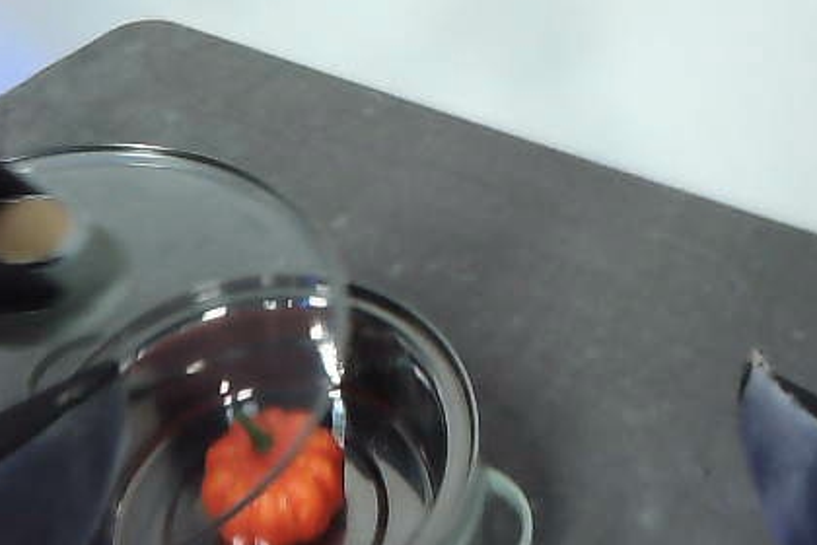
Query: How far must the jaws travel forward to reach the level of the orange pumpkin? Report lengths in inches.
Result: 10.7 inches
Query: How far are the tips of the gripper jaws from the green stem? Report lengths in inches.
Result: 14.8 inches
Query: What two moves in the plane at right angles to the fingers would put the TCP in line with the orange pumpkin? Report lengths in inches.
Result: Left by 2.9 inches, down by 9.8 inches
